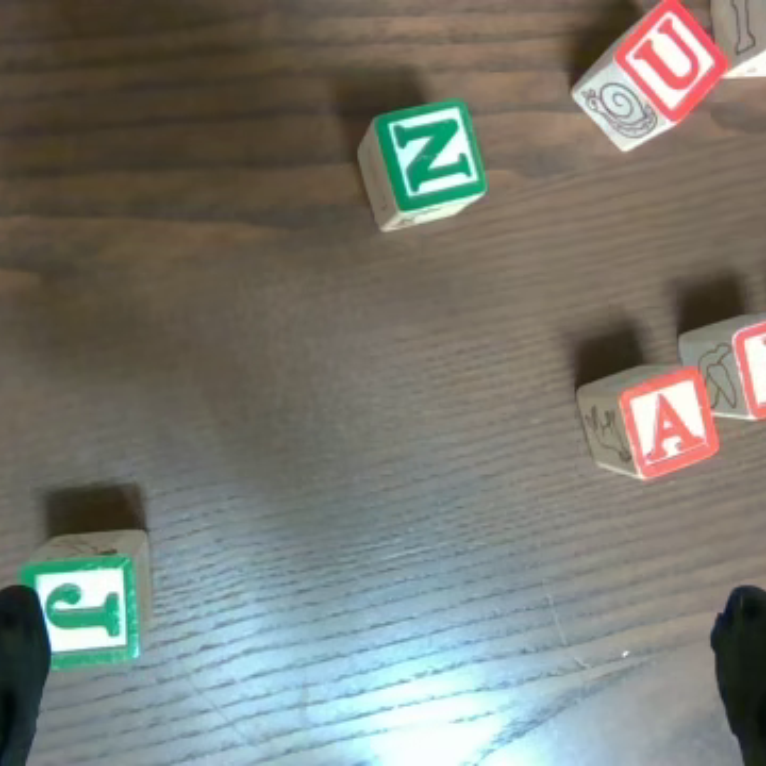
Left or right: which way must the jaws travel to line up with the green-printed cube near column 88, row 575? Reply in plain English.
Compared with the jaws, the green-printed cube near column 88, row 575 is off to the left.

How far to go forward till I'm level with the green-printed cube near column 88, row 575? Reply in plain English.
The green-printed cube near column 88, row 575 lies ahead of the gripper tips, along the gripper axis, by 7.5 centimetres.

